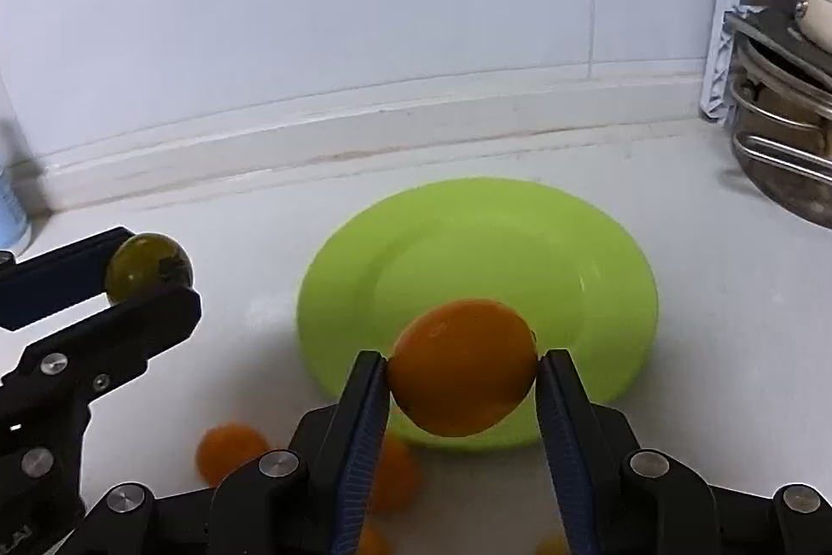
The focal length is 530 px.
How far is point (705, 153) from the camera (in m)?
0.454
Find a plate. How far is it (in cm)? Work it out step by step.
Location: (528, 246)
Endpoints: (302, 283), (656, 292)
Span in pixels = sqrt((656 - 302)^2 + (292 - 283)^2) = 354 px
Actual span: about 22.1 cm
Distance = focal length * actual span / span in pixels = 530 * 22.1 / 354 = 33.1 cm
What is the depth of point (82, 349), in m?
0.096
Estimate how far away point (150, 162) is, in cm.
44.0
